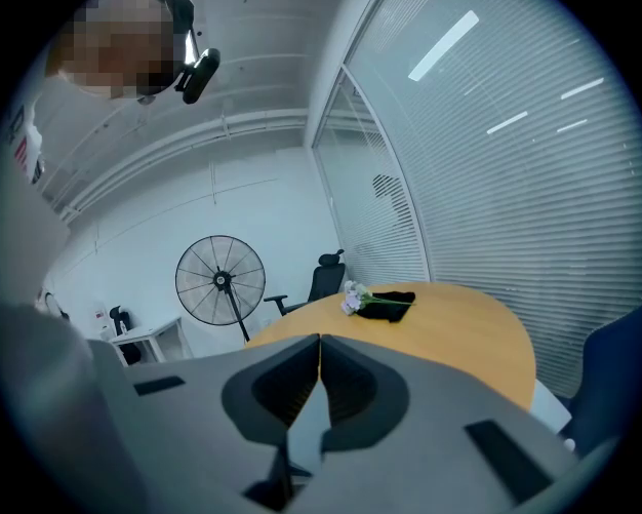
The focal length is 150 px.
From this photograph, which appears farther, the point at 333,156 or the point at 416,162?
the point at 333,156

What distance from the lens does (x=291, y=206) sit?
74.74 inches

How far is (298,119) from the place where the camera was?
162.4cm

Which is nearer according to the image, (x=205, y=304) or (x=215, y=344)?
(x=205, y=304)

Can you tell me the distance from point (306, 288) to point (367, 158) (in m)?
1.525

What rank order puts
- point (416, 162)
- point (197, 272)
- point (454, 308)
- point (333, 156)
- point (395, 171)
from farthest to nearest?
point (333, 156) → point (197, 272) → point (395, 171) → point (416, 162) → point (454, 308)

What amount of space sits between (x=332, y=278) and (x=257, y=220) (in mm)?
1176

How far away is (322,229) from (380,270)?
3.271 ft

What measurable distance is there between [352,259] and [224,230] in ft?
5.215

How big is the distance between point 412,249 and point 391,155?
22.55 inches

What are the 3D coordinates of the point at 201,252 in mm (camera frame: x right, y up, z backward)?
(-1030, 34, -1138)

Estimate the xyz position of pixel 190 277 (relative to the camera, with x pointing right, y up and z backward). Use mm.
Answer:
(-1100, -173, -1068)

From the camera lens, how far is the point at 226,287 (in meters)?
1.269

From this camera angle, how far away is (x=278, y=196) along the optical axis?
1877 millimetres

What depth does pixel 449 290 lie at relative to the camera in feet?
1.838

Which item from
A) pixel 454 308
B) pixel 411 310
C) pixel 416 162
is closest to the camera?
pixel 454 308

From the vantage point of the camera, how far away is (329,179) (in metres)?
1.659

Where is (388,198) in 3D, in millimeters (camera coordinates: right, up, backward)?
(434, 379, -912)

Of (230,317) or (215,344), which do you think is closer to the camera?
(230,317)

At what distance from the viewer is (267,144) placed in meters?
1.888

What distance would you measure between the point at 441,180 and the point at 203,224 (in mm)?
2330

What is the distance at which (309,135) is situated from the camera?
5.657ft

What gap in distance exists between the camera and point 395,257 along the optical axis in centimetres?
99.7
